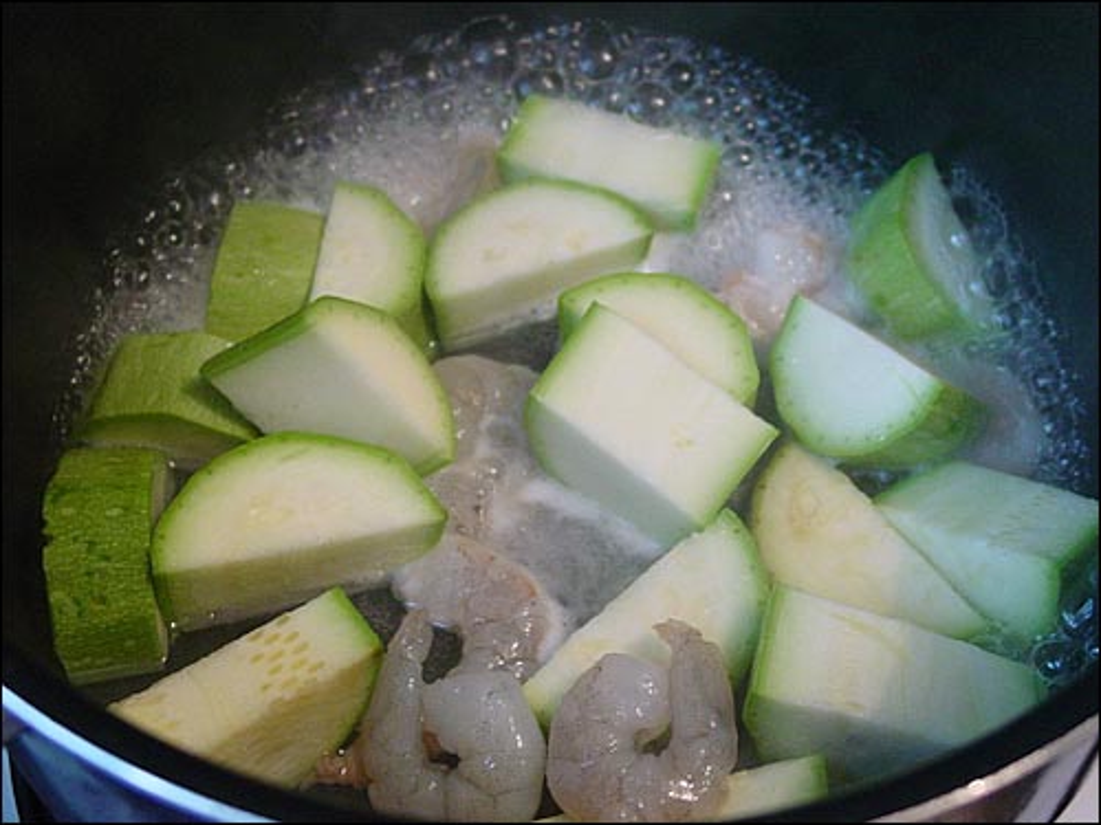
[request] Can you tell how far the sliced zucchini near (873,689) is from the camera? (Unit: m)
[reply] I'd say 0.308m.
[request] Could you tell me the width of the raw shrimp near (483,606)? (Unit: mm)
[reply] 27mm wide.
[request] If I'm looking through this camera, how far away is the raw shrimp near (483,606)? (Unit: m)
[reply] Close to 0.335m.
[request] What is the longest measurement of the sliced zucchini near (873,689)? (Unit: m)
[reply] Approximately 0.044m.
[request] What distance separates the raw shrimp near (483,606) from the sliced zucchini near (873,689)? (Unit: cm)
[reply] Looks like 6.7cm.
